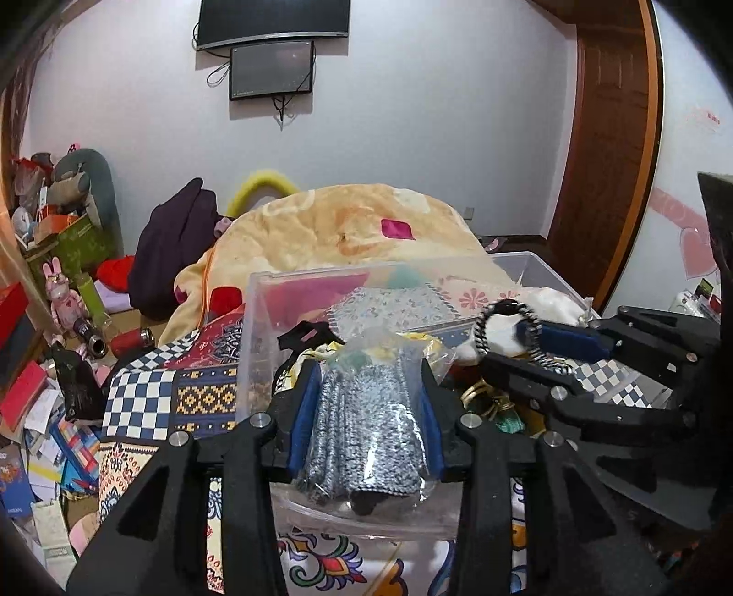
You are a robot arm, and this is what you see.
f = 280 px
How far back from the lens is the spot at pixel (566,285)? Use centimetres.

approx. 20.4 centimeters

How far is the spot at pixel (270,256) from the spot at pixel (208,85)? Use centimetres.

approx. 111.3 centimeters

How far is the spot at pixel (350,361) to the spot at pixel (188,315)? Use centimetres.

approx. 46.7 centimeters

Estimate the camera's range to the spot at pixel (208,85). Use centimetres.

approx. 91.6 centimeters

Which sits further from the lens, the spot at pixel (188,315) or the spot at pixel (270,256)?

the spot at pixel (270,256)

